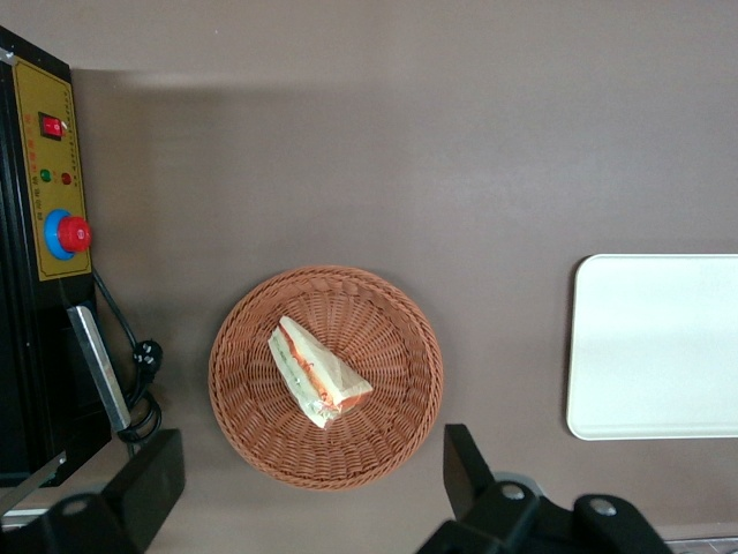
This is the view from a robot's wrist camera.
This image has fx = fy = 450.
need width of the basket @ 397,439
Approximately 29.4 centimetres.
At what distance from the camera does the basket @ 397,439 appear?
59.1 centimetres, roughly.
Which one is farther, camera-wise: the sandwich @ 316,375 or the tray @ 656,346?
That's the tray.
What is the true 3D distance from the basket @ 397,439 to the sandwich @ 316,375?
16.0 centimetres
